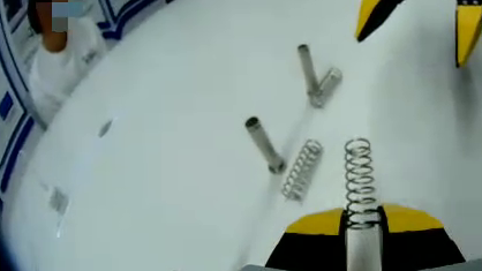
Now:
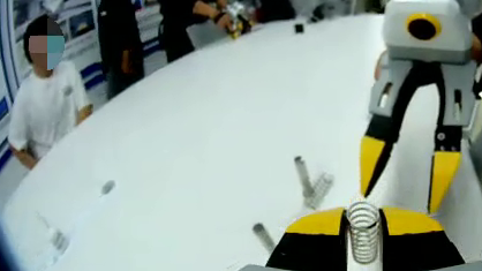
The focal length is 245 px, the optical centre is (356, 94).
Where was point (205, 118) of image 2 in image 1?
[206, 38]
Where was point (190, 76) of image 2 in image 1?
[191, 8]
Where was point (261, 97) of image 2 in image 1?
[263, 11]
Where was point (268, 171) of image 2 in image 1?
[270, 75]
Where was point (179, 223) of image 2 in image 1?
[174, 142]
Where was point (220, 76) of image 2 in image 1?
[221, 2]
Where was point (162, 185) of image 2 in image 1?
[159, 109]
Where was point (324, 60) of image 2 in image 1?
out of view
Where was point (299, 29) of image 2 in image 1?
out of view
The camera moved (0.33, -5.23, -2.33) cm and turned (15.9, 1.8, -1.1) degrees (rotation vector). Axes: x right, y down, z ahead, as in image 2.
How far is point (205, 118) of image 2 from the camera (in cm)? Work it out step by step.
In image 1: (206, 38)
Lens distortion: too large to triangulate
Depth by eye ≈ 46.5 cm
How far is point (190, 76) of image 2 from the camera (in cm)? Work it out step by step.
In image 1: (191, 8)
Lens distortion: too large to triangulate
Depth by eye ≈ 74.3 cm
